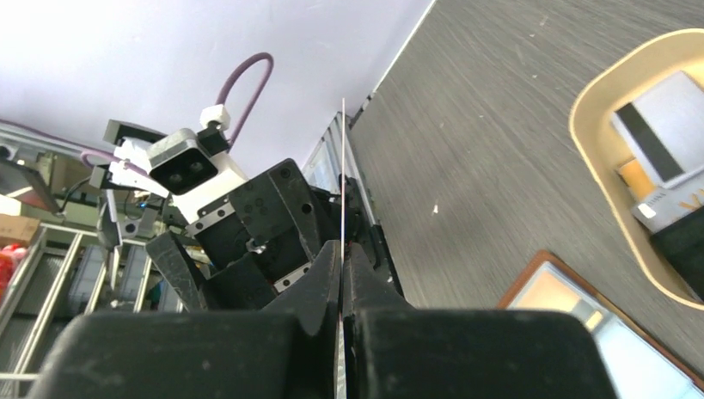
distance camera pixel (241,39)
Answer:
69.0 cm from the camera.
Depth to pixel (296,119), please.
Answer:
Approximately 82.6 cm.
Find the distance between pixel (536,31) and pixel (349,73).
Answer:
42.3 cm
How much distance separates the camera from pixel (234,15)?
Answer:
I'd estimate 66.0 cm.
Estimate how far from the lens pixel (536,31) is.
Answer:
I'd say 41.9 cm.
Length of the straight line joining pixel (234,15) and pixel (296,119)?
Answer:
My estimate is 24.0 cm.
